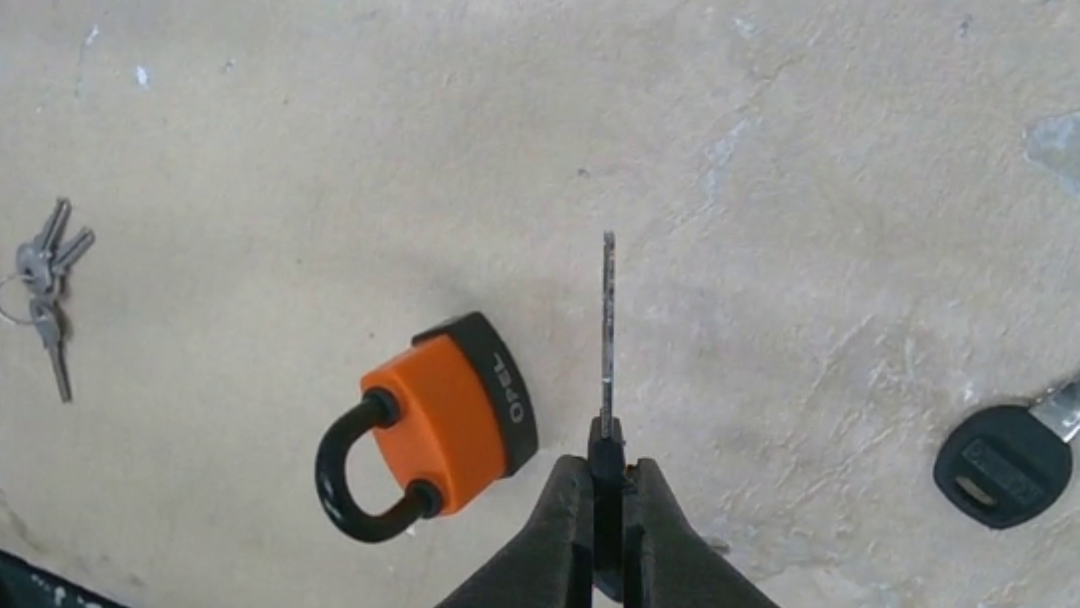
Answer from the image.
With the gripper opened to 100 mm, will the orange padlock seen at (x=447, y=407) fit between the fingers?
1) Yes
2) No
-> 1)
